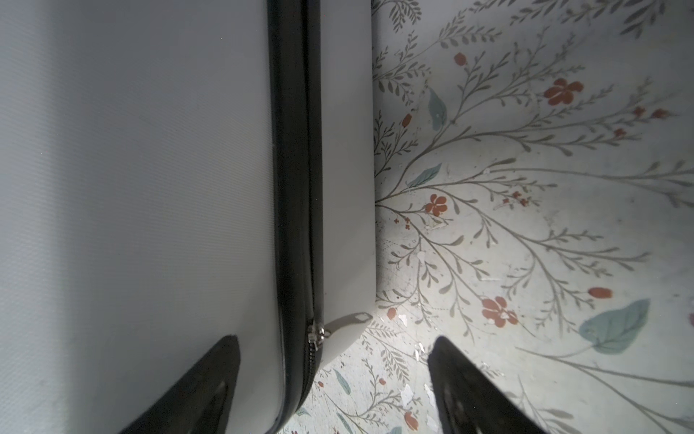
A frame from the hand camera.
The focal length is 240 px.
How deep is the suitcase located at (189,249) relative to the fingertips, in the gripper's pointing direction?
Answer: 14 mm
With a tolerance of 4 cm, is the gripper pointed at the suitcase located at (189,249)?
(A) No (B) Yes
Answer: A
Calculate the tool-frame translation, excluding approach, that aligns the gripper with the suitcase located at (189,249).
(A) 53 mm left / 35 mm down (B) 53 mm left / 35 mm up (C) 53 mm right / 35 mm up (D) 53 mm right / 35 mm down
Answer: B
